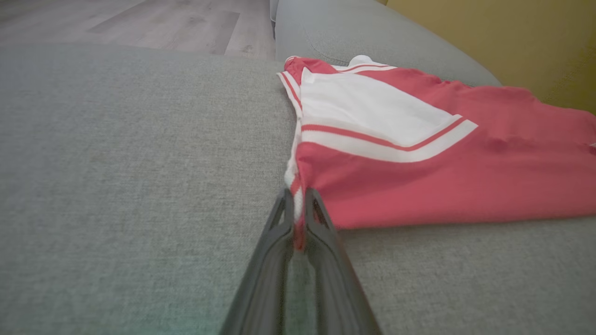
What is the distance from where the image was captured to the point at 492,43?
64.5 centimetres

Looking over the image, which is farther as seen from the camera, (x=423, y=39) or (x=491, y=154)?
(x=423, y=39)

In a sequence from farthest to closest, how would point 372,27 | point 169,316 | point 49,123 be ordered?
1. point 372,27
2. point 49,123
3. point 169,316

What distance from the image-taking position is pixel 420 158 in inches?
5.89

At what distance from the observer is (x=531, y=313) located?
10.3cm

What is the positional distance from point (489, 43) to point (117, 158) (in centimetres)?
94.5

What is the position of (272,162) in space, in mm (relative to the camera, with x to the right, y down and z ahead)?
(-15, -9, 139)

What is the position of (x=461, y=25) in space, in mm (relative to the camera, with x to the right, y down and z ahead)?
(564, -523, 756)

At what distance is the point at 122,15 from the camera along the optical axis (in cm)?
132.5

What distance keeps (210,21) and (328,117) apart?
5.961ft

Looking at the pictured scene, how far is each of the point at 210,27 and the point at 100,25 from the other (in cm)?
59.1

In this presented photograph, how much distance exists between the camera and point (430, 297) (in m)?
0.101

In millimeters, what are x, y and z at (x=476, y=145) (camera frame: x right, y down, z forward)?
(140, -25, 175)

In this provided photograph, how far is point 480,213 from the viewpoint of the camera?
13.2 centimetres

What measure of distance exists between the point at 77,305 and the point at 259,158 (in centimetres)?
10.1

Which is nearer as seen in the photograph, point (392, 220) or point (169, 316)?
point (169, 316)

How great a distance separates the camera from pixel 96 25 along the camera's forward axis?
3.792 ft

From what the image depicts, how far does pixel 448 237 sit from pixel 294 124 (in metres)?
0.121

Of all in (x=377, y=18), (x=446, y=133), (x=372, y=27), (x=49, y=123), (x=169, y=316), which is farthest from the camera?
(x=377, y=18)

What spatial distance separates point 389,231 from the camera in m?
0.120

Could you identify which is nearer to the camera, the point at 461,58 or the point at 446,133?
the point at 446,133

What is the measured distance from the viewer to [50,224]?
0.302 feet
